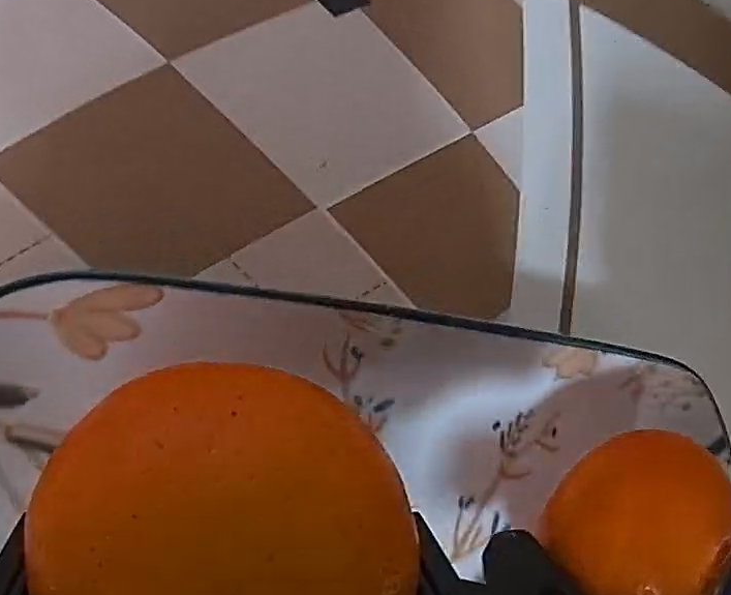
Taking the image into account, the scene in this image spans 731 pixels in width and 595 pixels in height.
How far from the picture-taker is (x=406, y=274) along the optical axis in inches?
6.49

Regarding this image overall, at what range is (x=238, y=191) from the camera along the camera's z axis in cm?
14.6

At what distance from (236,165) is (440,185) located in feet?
0.18

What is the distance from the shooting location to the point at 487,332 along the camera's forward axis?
0.462ft

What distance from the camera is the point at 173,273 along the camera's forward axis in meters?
0.14

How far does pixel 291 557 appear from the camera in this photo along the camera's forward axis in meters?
0.08

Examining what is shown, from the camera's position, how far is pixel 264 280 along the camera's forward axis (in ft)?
0.49

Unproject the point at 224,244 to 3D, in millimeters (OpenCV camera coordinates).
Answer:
(-33, -13, 145)

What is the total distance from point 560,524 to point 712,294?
0.453 feet

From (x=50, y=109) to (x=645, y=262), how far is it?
0.611ft

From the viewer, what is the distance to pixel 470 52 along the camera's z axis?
0.17 metres

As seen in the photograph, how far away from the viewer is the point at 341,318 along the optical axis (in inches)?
5.04

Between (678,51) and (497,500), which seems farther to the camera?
(678,51)

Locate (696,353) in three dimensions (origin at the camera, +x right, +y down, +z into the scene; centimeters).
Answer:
(12.8, 1.8, 21.8)

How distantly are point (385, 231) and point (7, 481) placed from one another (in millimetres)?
109

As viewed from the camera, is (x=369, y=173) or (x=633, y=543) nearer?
(x=633, y=543)

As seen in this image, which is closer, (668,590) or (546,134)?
(668,590)

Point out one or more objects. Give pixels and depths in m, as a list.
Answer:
- checkered brown-and-pink tablecloth [8,118]: 0.124 m
